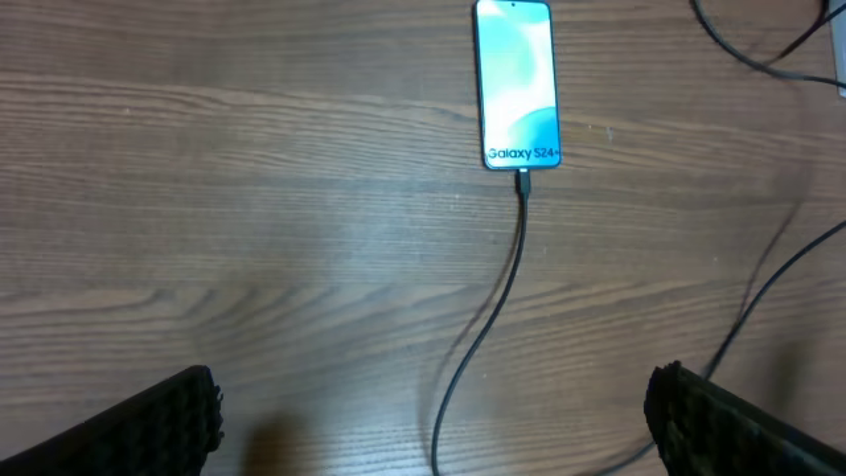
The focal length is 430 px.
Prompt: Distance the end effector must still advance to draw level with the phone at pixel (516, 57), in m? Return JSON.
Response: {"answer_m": 0.36}

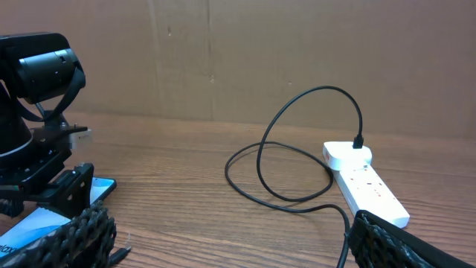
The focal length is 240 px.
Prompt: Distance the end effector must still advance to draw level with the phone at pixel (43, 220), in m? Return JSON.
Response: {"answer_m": 0.17}

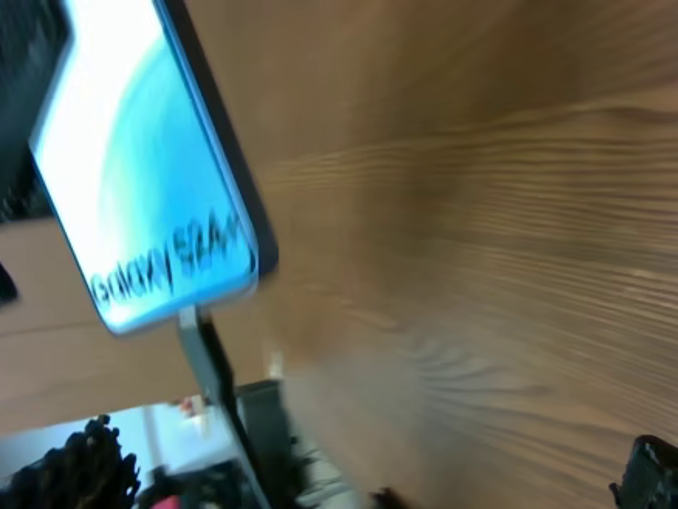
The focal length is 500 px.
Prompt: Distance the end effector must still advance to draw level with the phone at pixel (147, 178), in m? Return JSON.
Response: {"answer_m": 0.04}

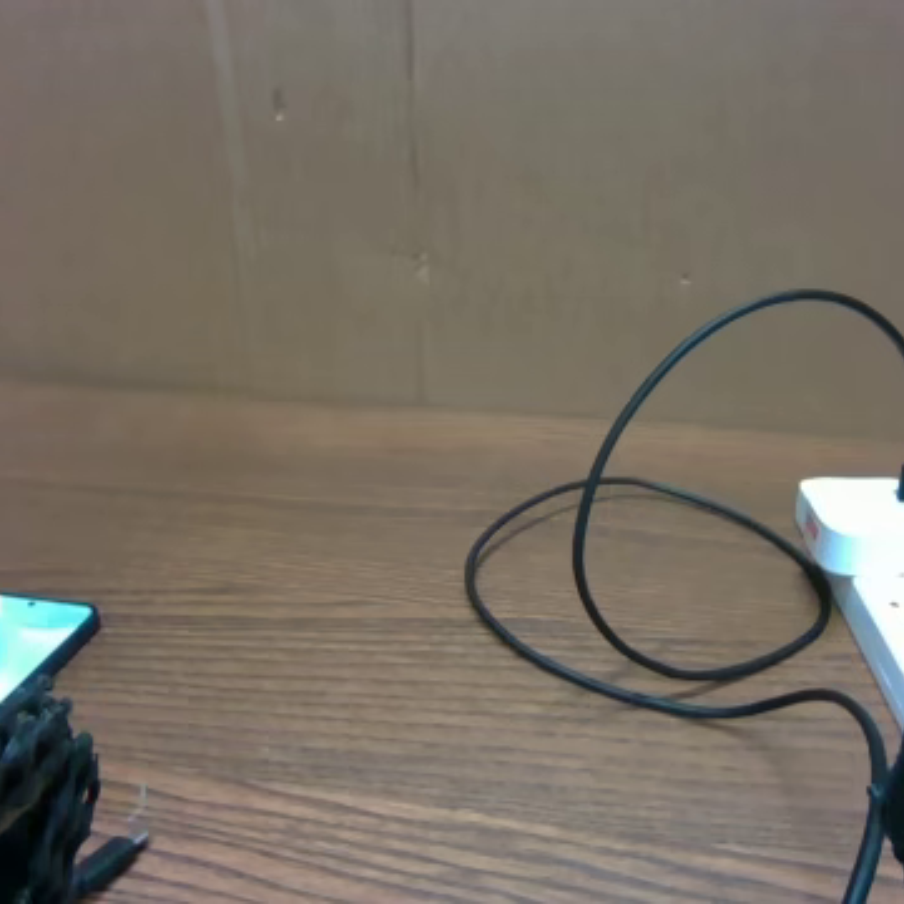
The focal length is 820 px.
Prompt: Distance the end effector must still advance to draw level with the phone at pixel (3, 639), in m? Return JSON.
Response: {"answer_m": 0.24}

